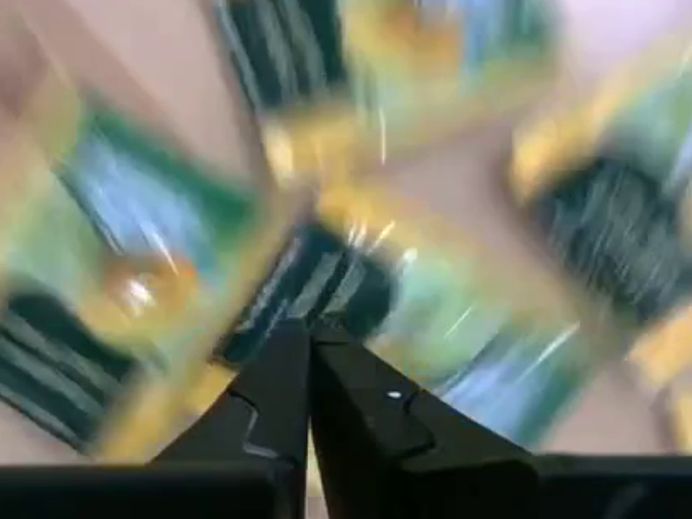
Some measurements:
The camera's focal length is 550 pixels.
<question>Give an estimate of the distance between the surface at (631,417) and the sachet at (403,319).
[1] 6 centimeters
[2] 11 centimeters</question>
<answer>[1] 6 centimeters</answer>
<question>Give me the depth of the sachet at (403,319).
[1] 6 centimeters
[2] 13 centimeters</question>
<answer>[2] 13 centimeters</answer>
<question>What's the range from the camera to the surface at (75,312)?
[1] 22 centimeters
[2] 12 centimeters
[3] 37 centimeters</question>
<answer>[2] 12 centimeters</answer>
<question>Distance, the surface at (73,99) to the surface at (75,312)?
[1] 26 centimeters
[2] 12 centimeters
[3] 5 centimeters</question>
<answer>[3] 5 centimeters</answer>
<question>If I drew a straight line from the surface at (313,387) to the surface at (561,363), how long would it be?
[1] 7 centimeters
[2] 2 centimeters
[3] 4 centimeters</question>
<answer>[1] 7 centimeters</answer>
